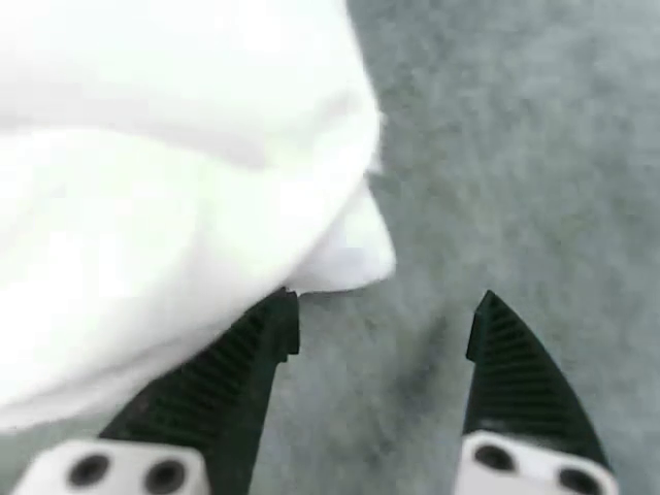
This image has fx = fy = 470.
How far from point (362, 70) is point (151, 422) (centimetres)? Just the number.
9.4
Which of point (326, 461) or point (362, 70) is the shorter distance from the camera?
point (362, 70)
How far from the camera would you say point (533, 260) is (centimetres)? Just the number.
13.5
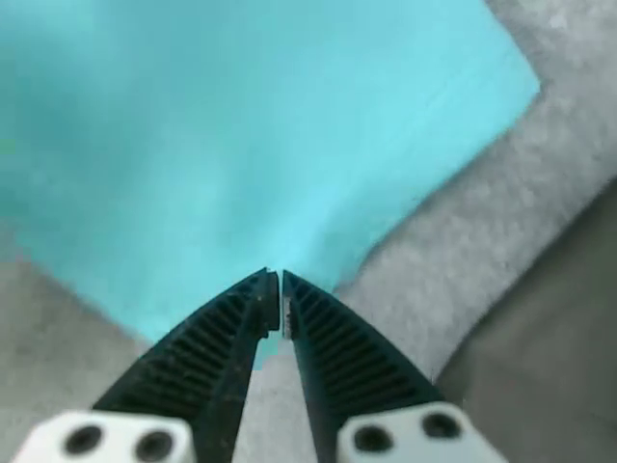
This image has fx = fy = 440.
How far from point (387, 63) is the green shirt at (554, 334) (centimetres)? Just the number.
11.8
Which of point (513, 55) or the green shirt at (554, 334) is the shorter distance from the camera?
point (513, 55)
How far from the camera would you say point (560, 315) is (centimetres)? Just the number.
16.3
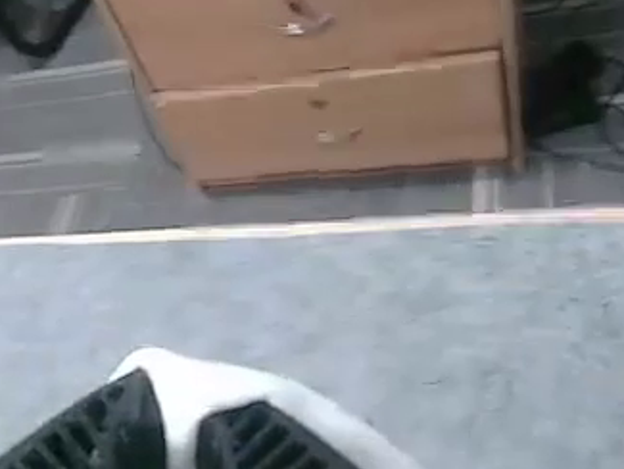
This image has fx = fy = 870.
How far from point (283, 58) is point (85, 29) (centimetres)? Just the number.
79.0
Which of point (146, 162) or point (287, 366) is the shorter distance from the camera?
point (287, 366)
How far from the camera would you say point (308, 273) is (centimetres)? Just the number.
40.1
